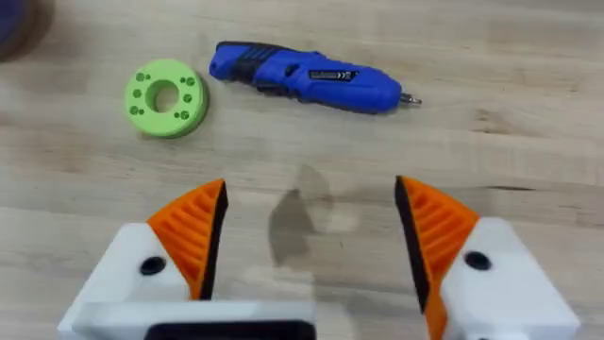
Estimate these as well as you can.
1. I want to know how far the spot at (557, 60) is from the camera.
0.38 m
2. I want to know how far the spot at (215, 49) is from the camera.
0.40 m
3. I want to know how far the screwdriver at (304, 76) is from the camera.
0.35 m
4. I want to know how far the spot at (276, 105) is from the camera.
0.39 m
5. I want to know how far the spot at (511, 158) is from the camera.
0.37 m
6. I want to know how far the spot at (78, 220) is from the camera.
0.38 m
